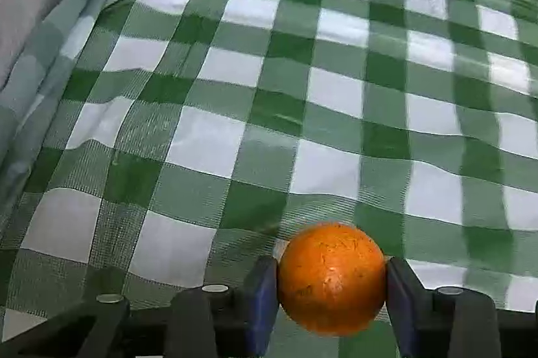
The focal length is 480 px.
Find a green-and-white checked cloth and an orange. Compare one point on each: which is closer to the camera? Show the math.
Green-and-white checked cloth: at (518, 1), depth ≈ 37.6 cm
Orange: at (332, 287), depth ≈ 13.8 cm
Comparison: 13.8 < 37.6
Closer to the camera: orange
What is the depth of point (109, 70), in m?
0.25
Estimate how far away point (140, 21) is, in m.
0.28
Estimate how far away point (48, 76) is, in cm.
22.3
